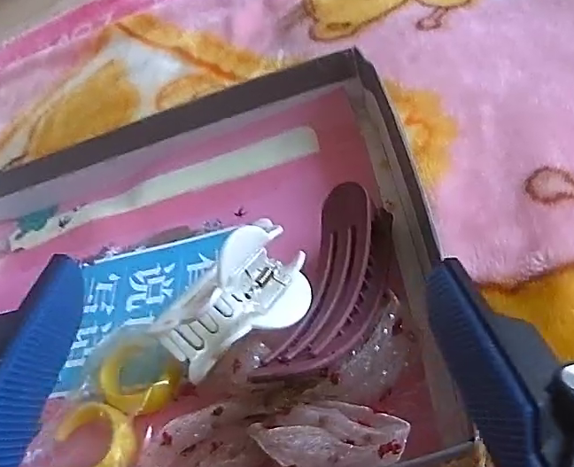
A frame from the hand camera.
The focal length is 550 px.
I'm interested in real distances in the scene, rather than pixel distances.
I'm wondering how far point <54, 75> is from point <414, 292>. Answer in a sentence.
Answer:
Taking depth into account, point <414, 292> and point <54, 75> are 48.0 centimeters apart.
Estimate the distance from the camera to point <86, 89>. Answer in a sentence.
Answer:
Measured from the camera, point <86, 89> is 47.9 centimeters away.
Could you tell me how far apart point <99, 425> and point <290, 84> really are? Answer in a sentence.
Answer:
The straight-line distance between point <99, 425> and point <290, 84> is 20.8 centimeters.
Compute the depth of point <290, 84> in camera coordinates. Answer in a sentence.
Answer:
In camera coordinates, point <290, 84> has a depth of 30.4 centimeters.
